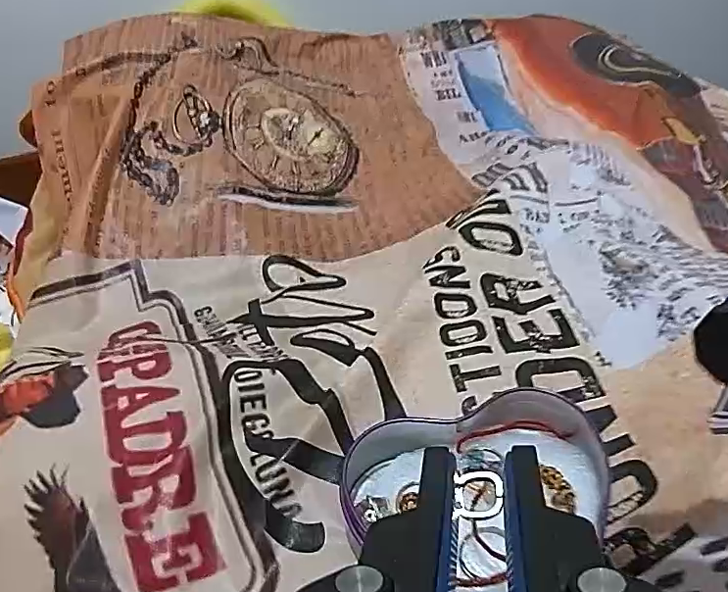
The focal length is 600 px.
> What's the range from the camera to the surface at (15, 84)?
46.7 inches
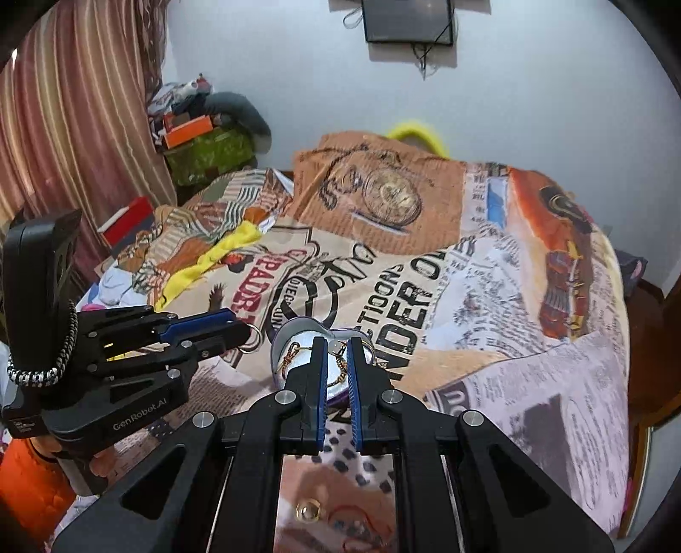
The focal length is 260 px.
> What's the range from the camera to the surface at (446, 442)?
2.4 inches
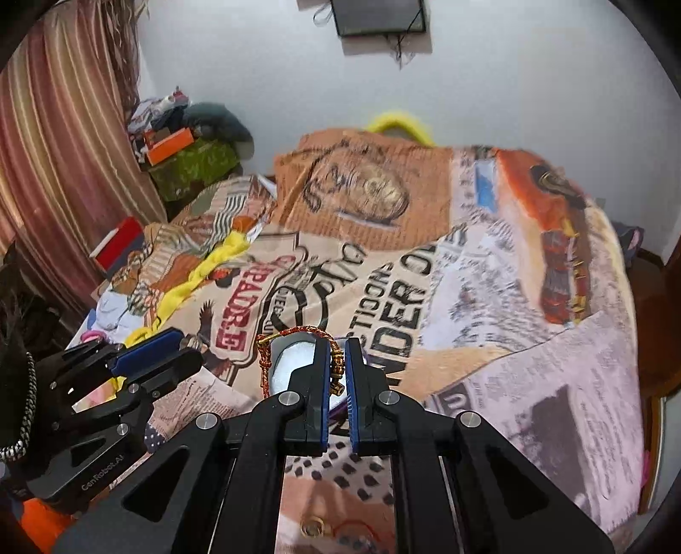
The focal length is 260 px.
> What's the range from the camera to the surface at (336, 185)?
19.5 inches
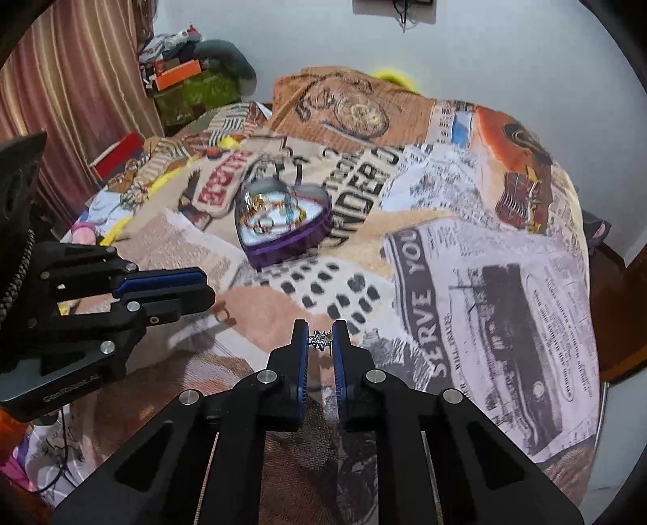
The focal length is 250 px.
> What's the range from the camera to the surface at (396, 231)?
8.0 inches
